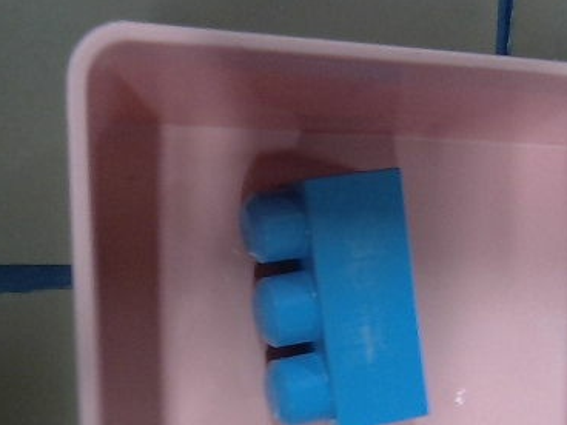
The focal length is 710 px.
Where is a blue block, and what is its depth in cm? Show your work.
Pixel: (345, 301)
Opposite edges: (256, 314), (413, 294)
Apparent span = √((413 − 256)² + (314 − 294)²) = 158 px
Real span ≈ 5.9 cm
Depth = focal length × real span ÷ apparent span = 710 × 5.9 ÷ 158 = 26.5 cm
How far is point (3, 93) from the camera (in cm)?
25.2
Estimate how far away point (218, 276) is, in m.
0.28
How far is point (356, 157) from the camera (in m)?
0.29
